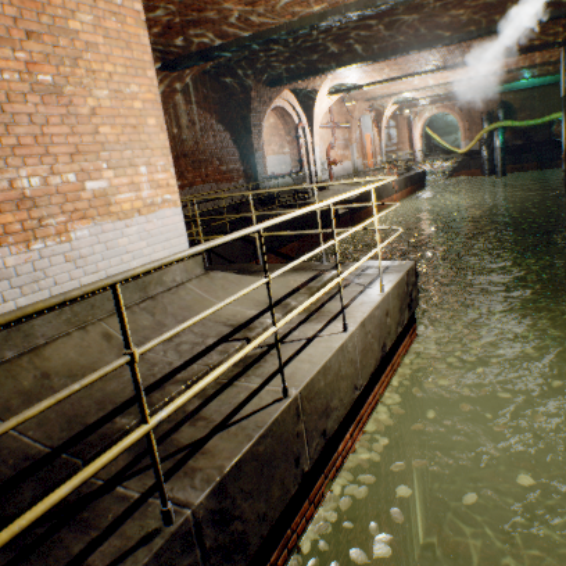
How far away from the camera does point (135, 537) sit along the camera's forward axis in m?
2.33

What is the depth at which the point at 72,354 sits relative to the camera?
13.0 ft

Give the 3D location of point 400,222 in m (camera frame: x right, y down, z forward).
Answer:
(6.55, -3.42, 24.38)

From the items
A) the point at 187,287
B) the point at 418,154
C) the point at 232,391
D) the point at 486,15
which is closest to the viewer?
the point at 232,391

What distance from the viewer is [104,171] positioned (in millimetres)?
4634

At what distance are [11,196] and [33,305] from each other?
267 centimetres

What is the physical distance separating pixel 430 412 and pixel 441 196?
32513 millimetres

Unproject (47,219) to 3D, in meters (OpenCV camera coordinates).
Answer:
(-2.16, -0.60, 4.13)

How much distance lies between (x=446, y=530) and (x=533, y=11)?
456 inches

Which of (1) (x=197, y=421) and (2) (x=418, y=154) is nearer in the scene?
(1) (x=197, y=421)

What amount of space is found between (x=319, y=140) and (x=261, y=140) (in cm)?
544

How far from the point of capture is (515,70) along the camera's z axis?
19.1 m

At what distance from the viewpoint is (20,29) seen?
384 cm

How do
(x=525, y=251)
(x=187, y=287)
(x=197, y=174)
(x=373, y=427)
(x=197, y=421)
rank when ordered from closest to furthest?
(x=197, y=421) → (x=373, y=427) → (x=187, y=287) → (x=197, y=174) → (x=525, y=251)

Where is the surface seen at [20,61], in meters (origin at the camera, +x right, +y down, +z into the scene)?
(-2.31, -1.96, 3.86)

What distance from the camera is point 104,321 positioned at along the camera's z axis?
175 inches

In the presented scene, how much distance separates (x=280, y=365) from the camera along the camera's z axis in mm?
3344

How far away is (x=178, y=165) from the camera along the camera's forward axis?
1258 centimetres

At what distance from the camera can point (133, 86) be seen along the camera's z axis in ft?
16.2

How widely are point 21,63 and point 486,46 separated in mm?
15386

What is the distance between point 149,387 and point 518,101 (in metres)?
36.5

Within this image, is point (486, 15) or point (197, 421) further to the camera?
point (486, 15)

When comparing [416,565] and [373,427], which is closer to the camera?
[373,427]
